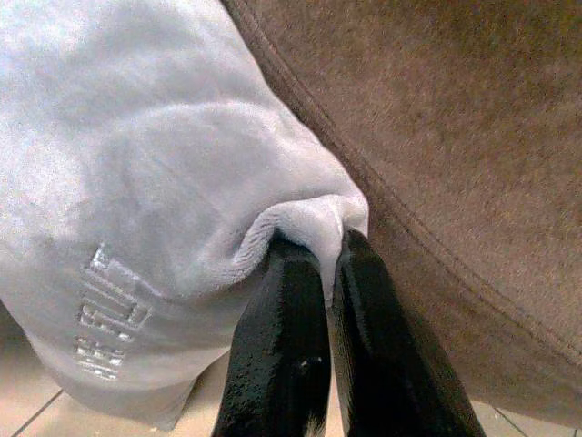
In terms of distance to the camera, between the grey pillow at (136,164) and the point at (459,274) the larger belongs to the point at (459,274).
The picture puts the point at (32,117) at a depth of 12.2 cm.
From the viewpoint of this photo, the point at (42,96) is 12.0 cm away.
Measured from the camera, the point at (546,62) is 14.2 cm away.
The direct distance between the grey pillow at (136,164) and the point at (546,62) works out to 15.2 cm.
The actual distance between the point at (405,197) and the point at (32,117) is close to 13.2 cm.
